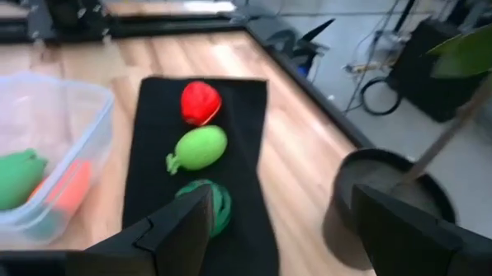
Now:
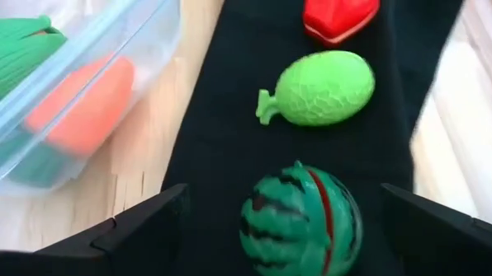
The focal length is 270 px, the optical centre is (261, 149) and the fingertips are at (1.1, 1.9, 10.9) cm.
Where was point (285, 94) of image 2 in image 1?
[182, 154]
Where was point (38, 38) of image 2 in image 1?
[28, 162]
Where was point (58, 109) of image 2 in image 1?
[57, 194]
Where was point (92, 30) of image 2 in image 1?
[78, 145]
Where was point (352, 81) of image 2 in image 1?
[216, 140]
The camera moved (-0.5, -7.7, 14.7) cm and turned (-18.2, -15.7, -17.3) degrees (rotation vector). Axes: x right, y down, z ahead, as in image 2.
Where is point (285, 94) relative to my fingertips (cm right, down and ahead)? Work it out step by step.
Match in image 1: (182, 154)
Lens distortion: small
Without the rotation = (182, 154) rotated by (18.2, 15.7, 17.3) degrees = (271, 55)
Parallax in y = 55 - 94 = -39 px
Pixels from centre = 55 - 149 = -94 px
Depth = (focal length × move down - pixels from centre × move ahead) / parallax = (270 × (-7.7) - (-94) × 14.7) / (-39) = (-2079 - (-1381.8)) / (-39) = -697.2 / (-39) = 17.9 cm
Right of the camera = (x - centre x) × depth / focal length = (285 - 261) × 17.9 / 270 = 1.6 cm
Down from the camera = (y - centre y) × depth / focal length = (94 - 149) × 17.9 / 270 = -3.6 cm
From the fingertips = (right, down, depth) - fingertips = (1.6, -3.6, 17.9) - (1.1, 1.9, 10.9) = (0.5, -5.5, 7.0) cm
Is that point where the fingertips would close? no
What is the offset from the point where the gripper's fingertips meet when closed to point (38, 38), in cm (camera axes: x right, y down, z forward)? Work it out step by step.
Match in image 1: (28, 162)
Lens distortion: small
Without the rotation = (28, 162) rotated by (18.2, 15.7, 17.3) degrees = (141, 27)
Parallax in x = 141 - 38 = 103 px
Pixels from centre = 141 - 261 = -120 px
Depth = (focal length × move right - pixels from centre × move ahead) / parallax = (270 × (-0.5) - (-120) × 14.7) / 103 = (-135 - (-1764)) / 103 = 1629 / 103 = 15.8 cm
Right of the camera = (x - centre x) × depth / focal length = (38 - 261) × 15.8 / 270 = -13.0 cm
Down from the camera = (y - centre y) × depth / focal length = (38 - 149) × 15.8 / 270 = -6.5 cm
From the fingertips = (right, down, depth) - fingertips = (-13.0, -6.5, 15.8) - (1.1, 1.9, 10.9) = (-14.1, -8.4, 4.9) cm
Is that point where the fingertips would close? no
